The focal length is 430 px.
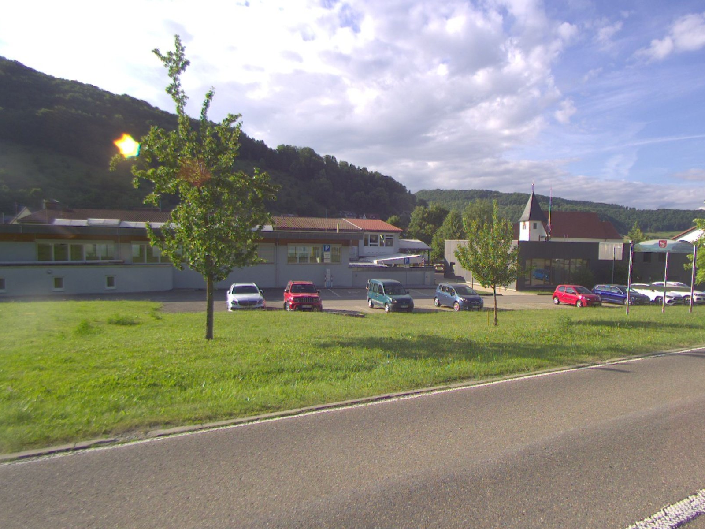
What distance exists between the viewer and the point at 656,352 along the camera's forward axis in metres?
7.28

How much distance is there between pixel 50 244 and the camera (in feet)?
110

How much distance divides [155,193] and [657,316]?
1721 centimetres

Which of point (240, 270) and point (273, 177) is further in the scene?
point (240, 270)

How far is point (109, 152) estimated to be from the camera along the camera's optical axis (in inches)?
401

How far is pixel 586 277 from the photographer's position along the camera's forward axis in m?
43.7

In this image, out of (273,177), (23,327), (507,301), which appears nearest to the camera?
(273,177)

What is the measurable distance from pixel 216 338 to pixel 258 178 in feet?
14.4

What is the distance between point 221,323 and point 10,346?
5.64 m

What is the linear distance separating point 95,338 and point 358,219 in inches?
2110

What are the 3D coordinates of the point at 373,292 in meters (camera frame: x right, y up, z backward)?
(1.33, -1.64, -26.74)

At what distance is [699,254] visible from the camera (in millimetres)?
25236

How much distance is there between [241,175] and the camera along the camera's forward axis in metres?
12.1

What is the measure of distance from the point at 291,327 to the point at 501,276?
8.09 metres

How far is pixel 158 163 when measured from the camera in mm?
11710

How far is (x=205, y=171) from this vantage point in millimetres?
11452

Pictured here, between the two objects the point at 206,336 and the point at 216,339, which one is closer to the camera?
the point at 216,339

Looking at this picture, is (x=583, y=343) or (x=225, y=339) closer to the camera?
(x=583, y=343)

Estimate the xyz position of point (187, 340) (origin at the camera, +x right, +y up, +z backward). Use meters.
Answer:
(-3.84, -1.71, -10.42)

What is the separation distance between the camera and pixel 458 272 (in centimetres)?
5325

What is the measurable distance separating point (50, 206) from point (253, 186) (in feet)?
173

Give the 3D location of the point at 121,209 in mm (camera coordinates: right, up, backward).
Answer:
(-28463, 6478, -55833)

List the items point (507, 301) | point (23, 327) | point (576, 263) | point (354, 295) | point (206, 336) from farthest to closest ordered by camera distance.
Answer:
point (576, 263), point (354, 295), point (507, 301), point (23, 327), point (206, 336)
